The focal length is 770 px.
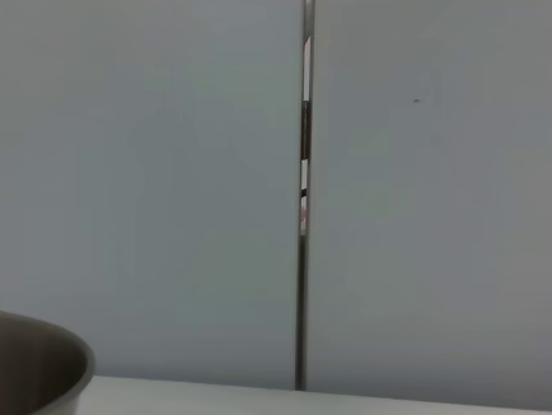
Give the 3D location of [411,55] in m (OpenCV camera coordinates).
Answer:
(0.095, -0.107, 0.548)

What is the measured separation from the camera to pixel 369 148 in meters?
0.558

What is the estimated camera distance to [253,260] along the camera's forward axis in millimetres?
574

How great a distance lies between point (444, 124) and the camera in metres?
0.552

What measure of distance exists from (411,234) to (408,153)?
0.059 meters

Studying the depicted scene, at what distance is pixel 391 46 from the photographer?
0.549 meters

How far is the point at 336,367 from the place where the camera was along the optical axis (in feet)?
1.904

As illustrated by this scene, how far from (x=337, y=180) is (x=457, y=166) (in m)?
0.084

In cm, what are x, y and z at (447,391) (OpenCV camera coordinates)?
(12.6, 13.6, 57.8)

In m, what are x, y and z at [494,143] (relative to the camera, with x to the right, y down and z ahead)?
(0.152, -0.045, 0.551)

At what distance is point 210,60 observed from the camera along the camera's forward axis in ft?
1.837

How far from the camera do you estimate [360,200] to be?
563 mm

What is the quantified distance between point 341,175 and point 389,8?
0.121 m

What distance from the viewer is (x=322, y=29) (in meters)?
0.551

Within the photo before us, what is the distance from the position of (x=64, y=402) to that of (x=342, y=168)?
36.5 cm

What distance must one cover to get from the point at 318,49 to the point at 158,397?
0.273 meters

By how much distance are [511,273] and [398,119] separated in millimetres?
136

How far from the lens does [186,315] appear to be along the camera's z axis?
583mm
